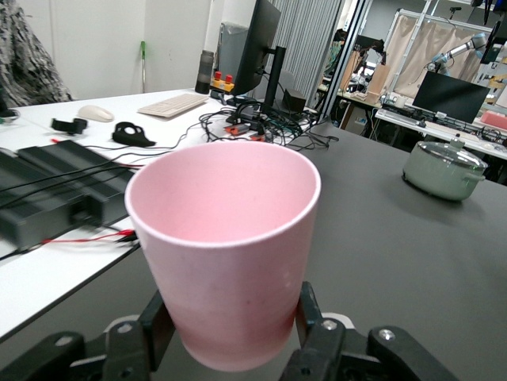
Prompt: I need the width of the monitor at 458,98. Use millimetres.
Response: 292

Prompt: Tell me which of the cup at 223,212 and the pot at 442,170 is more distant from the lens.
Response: pot

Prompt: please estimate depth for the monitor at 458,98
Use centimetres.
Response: 257.8

